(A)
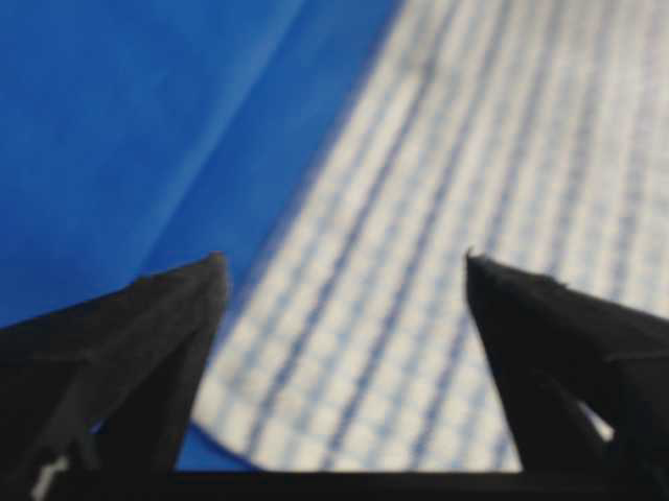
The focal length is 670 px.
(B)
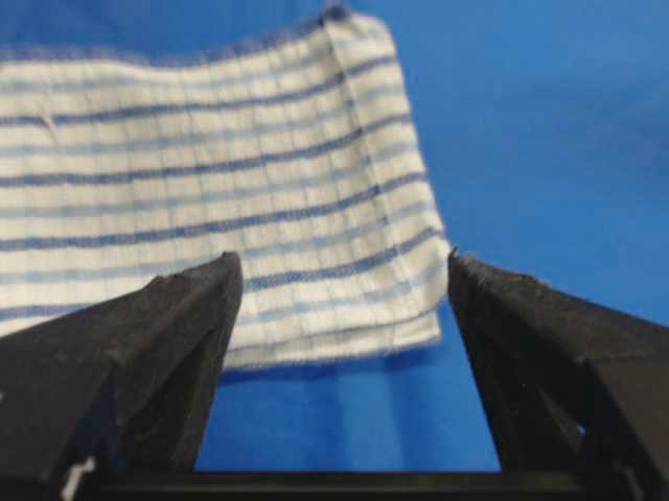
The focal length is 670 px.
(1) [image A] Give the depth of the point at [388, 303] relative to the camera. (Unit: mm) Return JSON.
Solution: {"estimate_mm": 268}
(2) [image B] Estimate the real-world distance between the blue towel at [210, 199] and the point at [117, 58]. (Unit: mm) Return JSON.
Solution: {"estimate_mm": 81}
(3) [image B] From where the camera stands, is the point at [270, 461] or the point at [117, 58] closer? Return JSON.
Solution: {"estimate": "point at [270, 461]"}
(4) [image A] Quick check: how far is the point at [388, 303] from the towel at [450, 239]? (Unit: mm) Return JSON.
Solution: {"estimate_mm": 42}
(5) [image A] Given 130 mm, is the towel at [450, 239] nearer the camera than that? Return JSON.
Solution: {"estimate": false}
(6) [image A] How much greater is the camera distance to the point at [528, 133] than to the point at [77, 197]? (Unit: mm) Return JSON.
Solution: {"estimate_mm": 51}
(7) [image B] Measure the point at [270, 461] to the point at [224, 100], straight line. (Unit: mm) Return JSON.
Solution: {"estimate_mm": 154}
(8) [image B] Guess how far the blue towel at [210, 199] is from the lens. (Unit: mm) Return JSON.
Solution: {"estimate_mm": 275}
